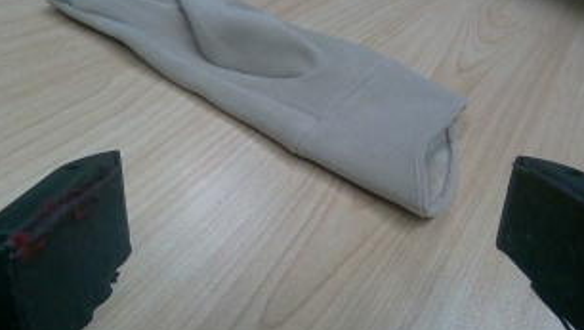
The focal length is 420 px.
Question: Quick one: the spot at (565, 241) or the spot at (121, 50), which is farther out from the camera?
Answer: spot at (121, 50)

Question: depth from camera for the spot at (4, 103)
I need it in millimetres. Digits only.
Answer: 176

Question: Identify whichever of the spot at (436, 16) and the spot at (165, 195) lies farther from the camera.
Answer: spot at (436, 16)

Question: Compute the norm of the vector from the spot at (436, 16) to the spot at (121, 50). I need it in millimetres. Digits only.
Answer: 209

